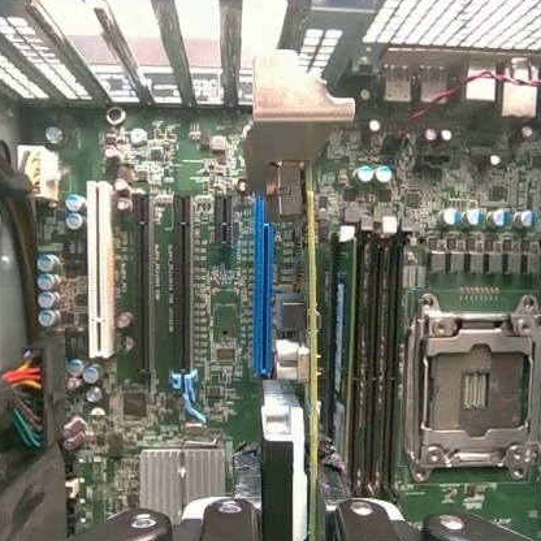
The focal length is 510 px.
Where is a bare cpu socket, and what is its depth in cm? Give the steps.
Location: (475, 384)
Edges: (473, 465), (476, 313)
Apparent span = √((476 − 473)² + (465 − 313)²) = 152 px
Actual span ≈ 8.3 cm
Depth = focal length × actual span ÷ apparent span = 510 × 8.3 ÷ 152 = 27.8 cm
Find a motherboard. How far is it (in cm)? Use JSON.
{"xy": [211, 319], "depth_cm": 26.8}
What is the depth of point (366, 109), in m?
0.258
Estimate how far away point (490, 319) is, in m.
0.273
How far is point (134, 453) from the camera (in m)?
0.271
